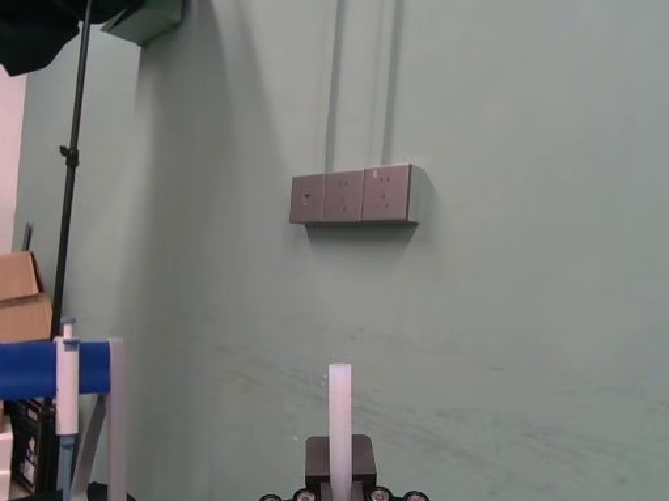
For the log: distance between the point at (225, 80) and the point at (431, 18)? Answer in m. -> 0.56 m.
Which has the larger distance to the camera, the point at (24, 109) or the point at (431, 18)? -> The point at (24, 109).
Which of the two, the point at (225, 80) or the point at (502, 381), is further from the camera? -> The point at (225, 80).
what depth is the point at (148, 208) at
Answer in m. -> 1.43 m.
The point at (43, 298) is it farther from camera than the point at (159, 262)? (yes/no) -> Yes.
